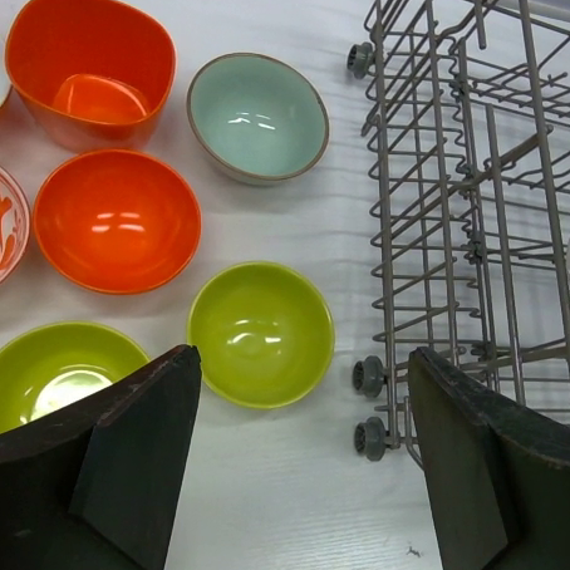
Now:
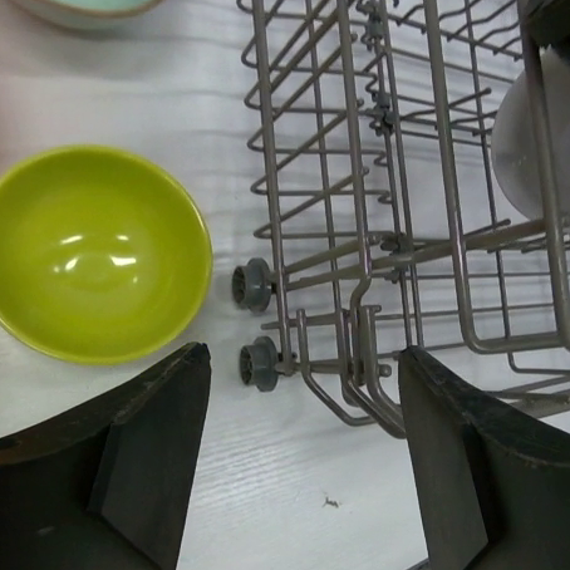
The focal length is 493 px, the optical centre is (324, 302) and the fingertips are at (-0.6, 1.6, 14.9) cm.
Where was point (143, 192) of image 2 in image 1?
[293, 297]
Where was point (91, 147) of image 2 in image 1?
[263, 263]
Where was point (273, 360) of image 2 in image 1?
[382, 436]
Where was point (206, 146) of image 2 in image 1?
[338, 271]
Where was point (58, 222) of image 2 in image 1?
[235, 310]
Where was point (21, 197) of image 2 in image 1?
[217, 292]
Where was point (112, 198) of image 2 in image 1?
[271, 298]
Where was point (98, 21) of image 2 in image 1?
[267, 182]
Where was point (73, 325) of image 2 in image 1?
[236, 381]
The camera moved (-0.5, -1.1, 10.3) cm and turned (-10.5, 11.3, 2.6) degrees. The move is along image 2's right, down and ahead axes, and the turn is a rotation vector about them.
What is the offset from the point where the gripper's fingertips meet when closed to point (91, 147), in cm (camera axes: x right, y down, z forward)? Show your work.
Same point in image 1: (263, 263)
Lens distortion: small
Corrected for the turn = (263, 263) rotated by (10.5, -11.3, -2.6) degrees = (152, 171)
Parallax in x = 152 - 91 = 61 px
Pixels from centre = 152 - 324 = -172 px
Depth = (focal length · move right - pixels from centre · move ahead) / parallax = (493 · (-0.5) - (-172) · 10.3) / 61 = (-246.5 - (-1771.6)) / 61 = 1525.1 / 61 = 25.0 cm
Right of the camera ≈ -11.9 cm
Down from the camera ≈ -7.9 cm
Offset = (right, down, depth) - fingertips = (-11.9, -7.9, 25.0) - (-0.6, 1.6, 14.9) = (-11.3, -9.5, 10.1) cm
Is that point where the fingertips would close? no
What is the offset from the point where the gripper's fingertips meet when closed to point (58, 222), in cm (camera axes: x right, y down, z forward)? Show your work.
Same point in image 1: (235, 310)
Lens distortion: small
Corrected for the turn = (235, 310) rotated by (10.5, -11.3, -2.6) degrees = (126, 223)
Parallax in x = 126 - 58 = 68 px
Pixels from centre = 126 - 324 = -198 px
Depth = (focal length · move right - pixels from centre · move ahead) / parallax = (493 · (-0.5) - (-198) · 10.3) / 68 = (-246.5 - (-2039.4)) / 68 = 1792.9 / 68 = 26.4 cm
Right of the camera ≈ -14.5 cm
Down from the camera ≈ -4.3 cm
Offset = (right, down, depth) - fingertips = (-14.5, -4.3, 26.4) - (-0.6, 1.6, 14.9) = (-13.9, -5.9, 11.5) cm
Is that point where the fingertips would close? no
